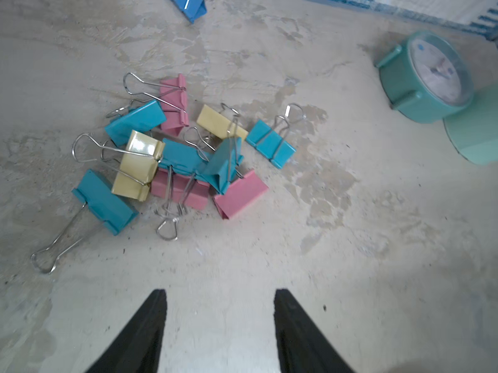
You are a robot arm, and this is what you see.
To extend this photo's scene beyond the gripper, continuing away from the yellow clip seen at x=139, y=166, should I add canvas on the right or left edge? right
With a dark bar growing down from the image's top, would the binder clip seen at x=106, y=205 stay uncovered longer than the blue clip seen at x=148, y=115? yes
